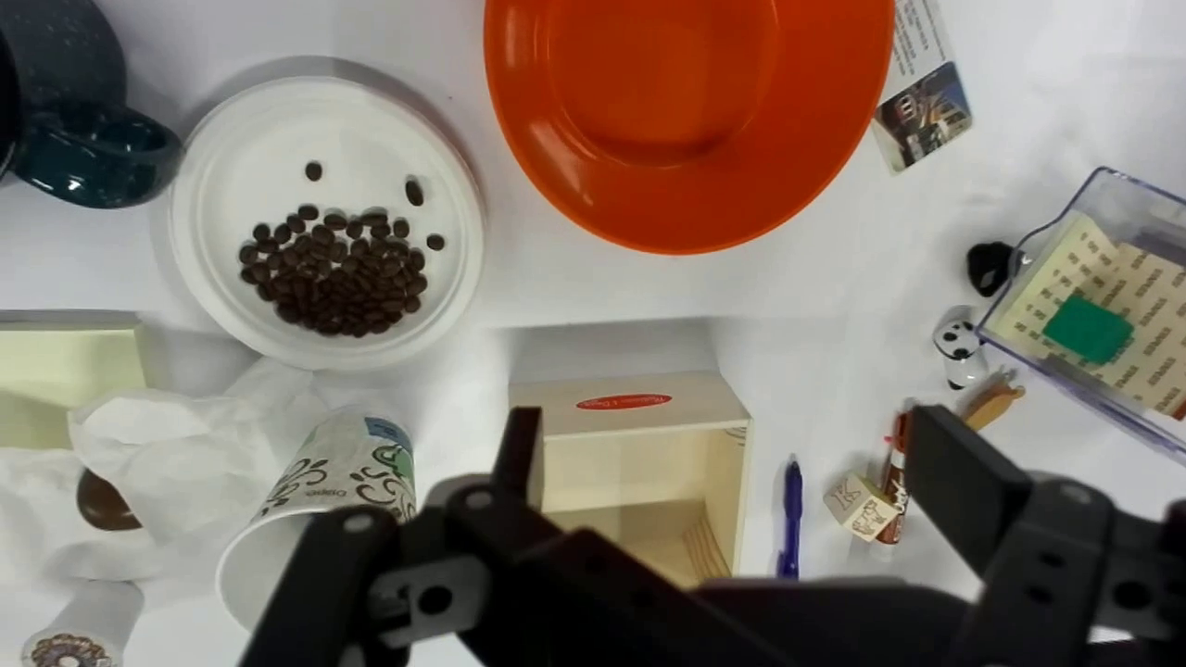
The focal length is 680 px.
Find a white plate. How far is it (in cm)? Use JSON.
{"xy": [298, 121], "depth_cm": 31.5}
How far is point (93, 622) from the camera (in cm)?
38.4
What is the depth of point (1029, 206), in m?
0.389
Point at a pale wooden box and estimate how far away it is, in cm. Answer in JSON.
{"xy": [649, 432], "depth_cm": 36.0}
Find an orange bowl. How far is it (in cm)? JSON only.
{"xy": [686, 105], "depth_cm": 33.2}
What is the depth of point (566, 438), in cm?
35.3
